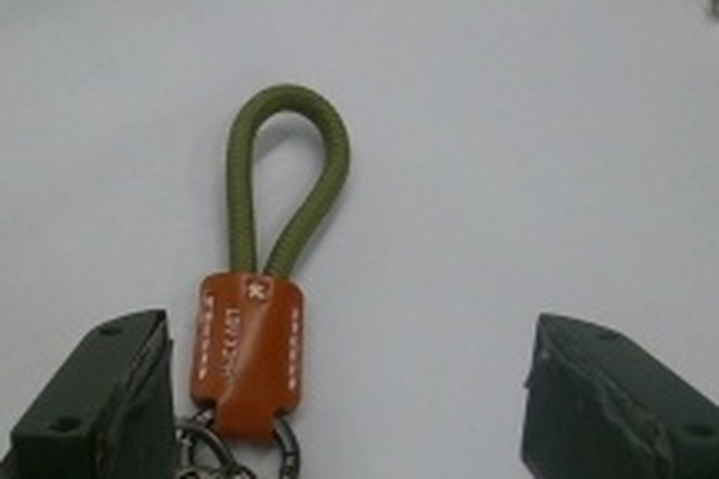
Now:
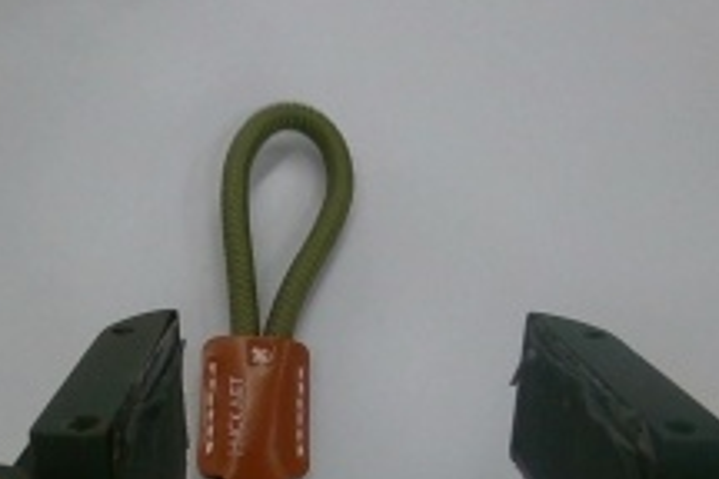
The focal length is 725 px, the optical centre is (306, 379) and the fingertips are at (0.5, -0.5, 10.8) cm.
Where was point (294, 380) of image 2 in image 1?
[288, 320]
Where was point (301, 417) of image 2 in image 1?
[294, 353]
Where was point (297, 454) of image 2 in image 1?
[289, 386]
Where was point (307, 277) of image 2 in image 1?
[305, 230]
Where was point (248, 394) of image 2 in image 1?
[243, 325]
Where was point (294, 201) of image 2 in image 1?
[294, 176]
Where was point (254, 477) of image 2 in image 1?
[246, 403]
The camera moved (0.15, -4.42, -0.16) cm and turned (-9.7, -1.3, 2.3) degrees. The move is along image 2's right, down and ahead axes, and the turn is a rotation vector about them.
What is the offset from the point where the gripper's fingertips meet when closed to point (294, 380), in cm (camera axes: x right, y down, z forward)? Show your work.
Match in image 1: (288, 320)
Lens distortion: small
With the camera's turn undone = (288, 320) rotated by (9.7, 1.3, -2.3) degrees = (299, 194)
Disparity in y = 194 - 380 = -186 px
Pixels from centre = 194 - 379 = -185 px
Depth = (focal length × move down - pixels from centre × move ahead) / disparity = (725 × (-4.42) - (-185) × (-0.16)) / (-186) = (-3204.5 - 29.6) / (-186) = -3234.1 / (-186) = 17.4 cm
Right of the camera = (x - centre x) × depth / focal length = (294 - 306) × 17.4 / 725 = -0.3 cm
Down from the camera = (y - centre y) × depth / focal length = (380 - 379) × 17.4 / 725 = 0.0 cm
Offset = (right, down, depth) - fingertips = (-0.3, 0.0, 17.4) - (0.5, -0.5, 10.8) = (-0.8, 0.5, 6.6) cm
Between the fingers? no
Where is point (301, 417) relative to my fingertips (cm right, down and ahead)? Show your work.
Match in image 1: (294, 353)
Lens distortion: small
With the camera's turn undone = (294, 353) rotated by (9.7, 1.3, -2.3) degrees = (307, 228)
Disparity in y = 228 - 417 = -189 px
Pixels from centre = 228 - 379 = -151 px
Depth = (focal length × move down - pixels from centre × move ahead) / disparity = (725 × (-4.42) - (-151) × (-0.16)) / (-189) = (-3204.5 - 24.16) / (-189) = -3228.66 / (-189) = 17.1 cm
Right of the camera = (x - centre x) × depth / focal length = (301 - 306) × 17.1 / 725 = -0.1 cm
Down from the camera = (y - centre y) × depth / focal length = (417 - 379) × 17.1 / 725 = 0.9 cm
Offset = (right, down, depth) - fingertips = (-0.1, 0.9, 17.1) - (0.5, -0.5, 10.8) = (-0.6, 1.4, 6.3) cm
Between the fingers? no
